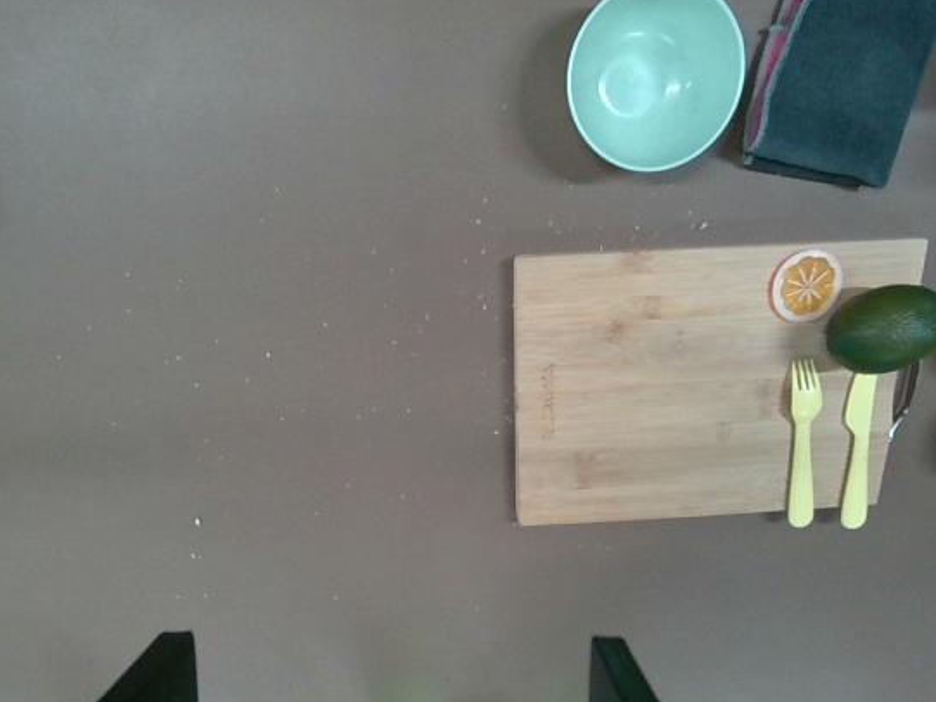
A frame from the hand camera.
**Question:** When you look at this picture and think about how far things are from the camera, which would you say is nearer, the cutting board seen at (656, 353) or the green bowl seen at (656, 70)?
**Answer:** The green bowl.

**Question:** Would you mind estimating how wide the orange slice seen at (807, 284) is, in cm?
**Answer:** 5.8 centimeters.

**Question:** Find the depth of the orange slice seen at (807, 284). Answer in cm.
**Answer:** 52.8 centimeters.

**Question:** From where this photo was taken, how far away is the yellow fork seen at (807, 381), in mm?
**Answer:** 551 millimeters.

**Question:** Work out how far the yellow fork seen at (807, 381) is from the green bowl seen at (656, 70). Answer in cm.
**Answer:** 27.6 centimeters.

